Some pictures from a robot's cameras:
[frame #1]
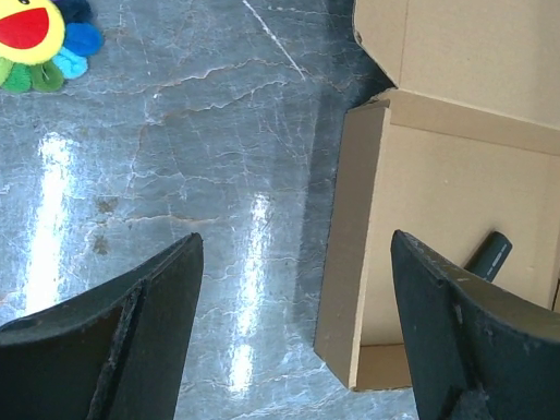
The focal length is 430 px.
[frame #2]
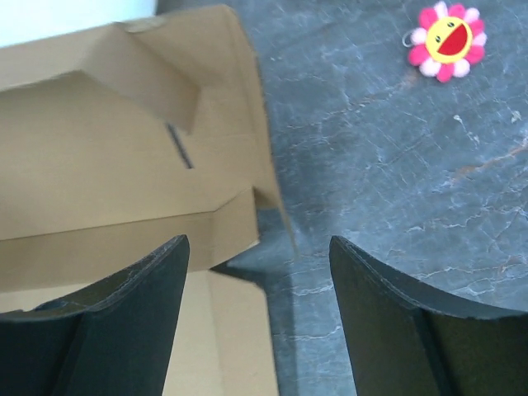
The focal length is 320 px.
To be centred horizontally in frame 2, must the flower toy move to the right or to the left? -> left
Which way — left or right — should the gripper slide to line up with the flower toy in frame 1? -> left
